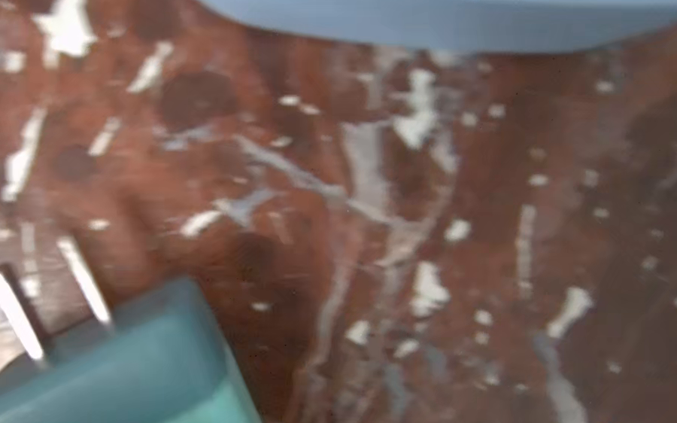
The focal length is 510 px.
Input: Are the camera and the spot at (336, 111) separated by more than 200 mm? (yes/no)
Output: no
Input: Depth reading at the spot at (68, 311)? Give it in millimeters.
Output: Its depth is about 90 mm.
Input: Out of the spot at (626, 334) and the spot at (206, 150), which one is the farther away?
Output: The spot at (626, 334).
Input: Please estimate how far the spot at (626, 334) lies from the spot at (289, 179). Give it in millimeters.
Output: 73 mm
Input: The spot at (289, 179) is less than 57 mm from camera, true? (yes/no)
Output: no
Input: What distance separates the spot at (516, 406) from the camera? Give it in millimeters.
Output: 112 mm or so.
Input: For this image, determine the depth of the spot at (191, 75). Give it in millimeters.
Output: Its depth is about 93 mm.
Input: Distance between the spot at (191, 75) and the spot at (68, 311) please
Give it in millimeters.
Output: I'd say 49 mm.
